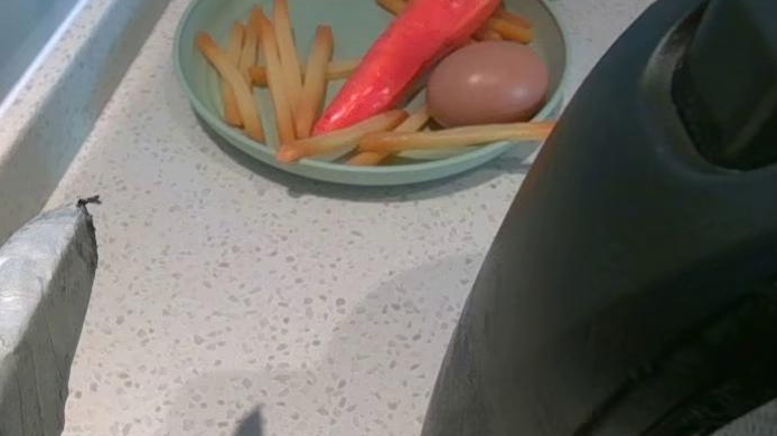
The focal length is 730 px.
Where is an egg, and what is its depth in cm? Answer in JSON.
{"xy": [487, 88], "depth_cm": 32.9}
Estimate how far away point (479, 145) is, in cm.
32.4
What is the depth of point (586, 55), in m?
0.40
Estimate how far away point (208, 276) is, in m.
0.31
